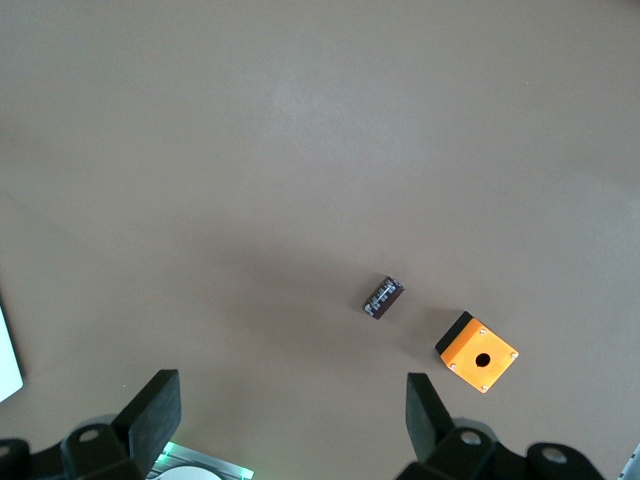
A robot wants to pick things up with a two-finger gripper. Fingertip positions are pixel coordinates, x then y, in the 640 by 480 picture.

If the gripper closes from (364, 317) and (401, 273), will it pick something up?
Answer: Yes

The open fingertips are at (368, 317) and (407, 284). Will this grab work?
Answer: Yes

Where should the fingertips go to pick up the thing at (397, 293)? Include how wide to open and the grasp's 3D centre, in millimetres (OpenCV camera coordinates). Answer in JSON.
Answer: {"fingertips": [[371, 285], [394, 306]], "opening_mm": 49, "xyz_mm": [93, 84, 593]}

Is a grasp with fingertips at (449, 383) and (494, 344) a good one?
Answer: No

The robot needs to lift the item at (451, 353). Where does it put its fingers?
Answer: [[439, 359], [485, 320]]

